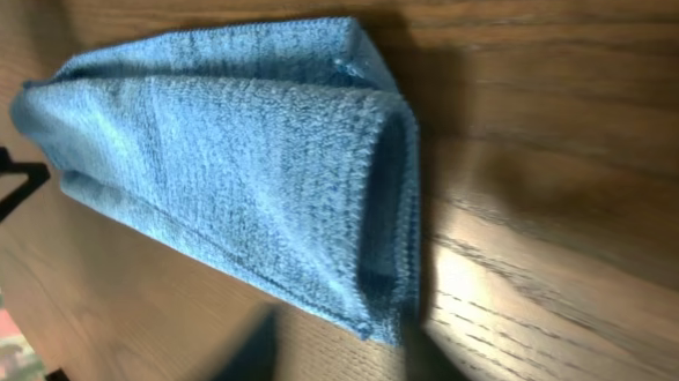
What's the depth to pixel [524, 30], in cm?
I'd say 9.7 cm.
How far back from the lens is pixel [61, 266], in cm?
The depth is 42.2 cm.
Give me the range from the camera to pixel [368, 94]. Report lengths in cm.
10.5 cm from the camera.
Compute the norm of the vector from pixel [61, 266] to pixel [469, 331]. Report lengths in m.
roughly 0.469 m
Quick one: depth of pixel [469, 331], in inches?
5.0 in.
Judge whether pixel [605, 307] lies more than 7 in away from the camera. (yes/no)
no
